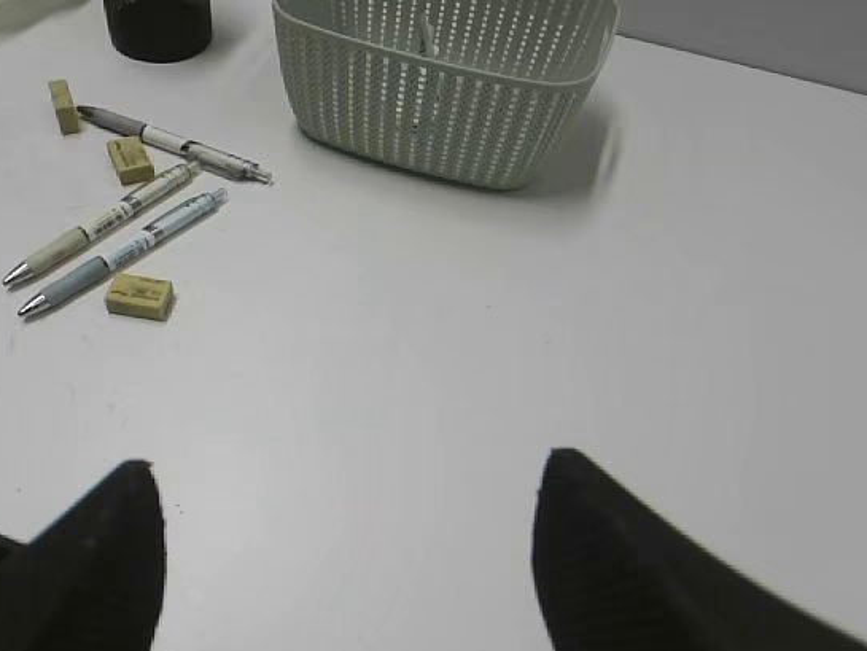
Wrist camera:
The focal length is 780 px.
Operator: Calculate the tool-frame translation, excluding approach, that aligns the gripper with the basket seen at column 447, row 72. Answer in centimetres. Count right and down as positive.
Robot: (6.1, -3.3)
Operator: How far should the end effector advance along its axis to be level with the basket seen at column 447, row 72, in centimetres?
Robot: 37.2
